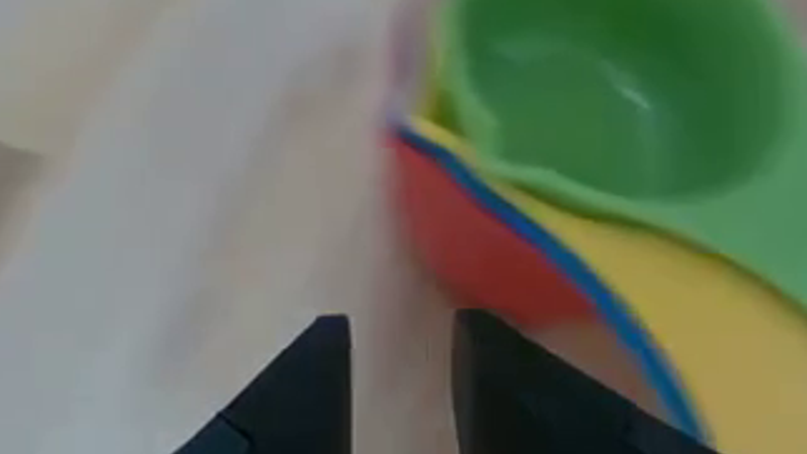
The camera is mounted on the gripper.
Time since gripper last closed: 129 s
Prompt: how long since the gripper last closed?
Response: 129 s

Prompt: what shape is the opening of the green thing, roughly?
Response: Round

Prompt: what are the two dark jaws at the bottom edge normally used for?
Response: They're used to grip and pick up objects.

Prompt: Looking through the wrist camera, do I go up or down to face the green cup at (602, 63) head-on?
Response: up

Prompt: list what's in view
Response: A stack of green, yellow, blue and red cup- or scoop-like pieces, a pale blurry surface, and two dark gripper jaws.

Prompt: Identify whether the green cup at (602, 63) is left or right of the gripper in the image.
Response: right

